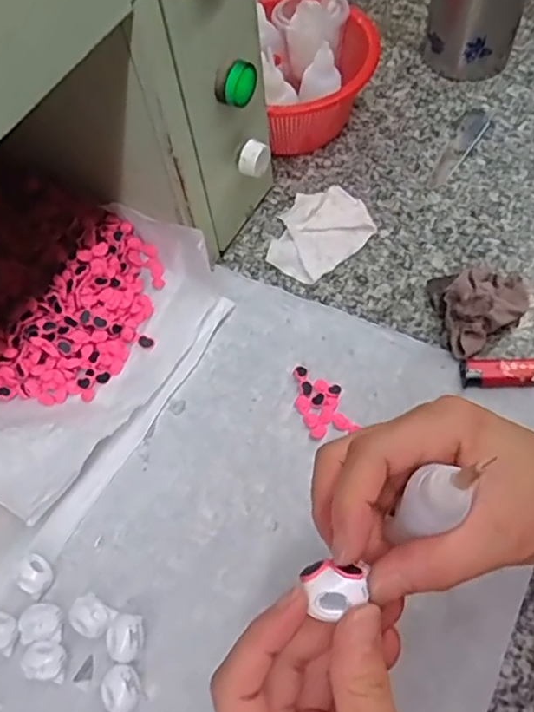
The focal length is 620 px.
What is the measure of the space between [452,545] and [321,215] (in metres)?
0.337

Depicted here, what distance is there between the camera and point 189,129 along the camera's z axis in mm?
384

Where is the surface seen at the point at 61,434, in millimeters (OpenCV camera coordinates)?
(-136, 52, 406)

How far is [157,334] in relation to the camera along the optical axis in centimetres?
45.0

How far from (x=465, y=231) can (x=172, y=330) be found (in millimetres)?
249

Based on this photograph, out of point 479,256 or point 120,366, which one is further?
point 479,256

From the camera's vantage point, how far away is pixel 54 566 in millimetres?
398

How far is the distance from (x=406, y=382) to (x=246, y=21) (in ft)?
0.858

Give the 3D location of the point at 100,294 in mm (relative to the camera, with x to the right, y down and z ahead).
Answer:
(-122, -45, 448)

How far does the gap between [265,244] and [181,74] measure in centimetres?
17.9

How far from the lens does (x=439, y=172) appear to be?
53.5 cm

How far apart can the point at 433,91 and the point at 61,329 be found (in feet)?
1.331

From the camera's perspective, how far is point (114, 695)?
0.350 meters

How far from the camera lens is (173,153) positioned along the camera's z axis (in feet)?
1.256

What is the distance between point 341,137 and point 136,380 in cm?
29.7

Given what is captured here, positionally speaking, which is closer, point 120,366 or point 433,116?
point 120,366

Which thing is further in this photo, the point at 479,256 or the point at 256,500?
the point at 479,256

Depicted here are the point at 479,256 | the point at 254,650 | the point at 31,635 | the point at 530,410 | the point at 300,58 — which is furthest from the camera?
the point at 300,58

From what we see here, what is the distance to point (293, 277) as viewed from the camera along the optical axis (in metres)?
0.492

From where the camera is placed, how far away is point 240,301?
0.484 m

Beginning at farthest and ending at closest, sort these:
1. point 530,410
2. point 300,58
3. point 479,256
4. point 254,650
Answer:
point 300,58 → point 479,256 → point 530,410 → point 254,650

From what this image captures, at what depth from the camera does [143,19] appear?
313 millimetres

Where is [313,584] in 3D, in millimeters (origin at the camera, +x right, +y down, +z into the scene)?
(17, 84, 230)
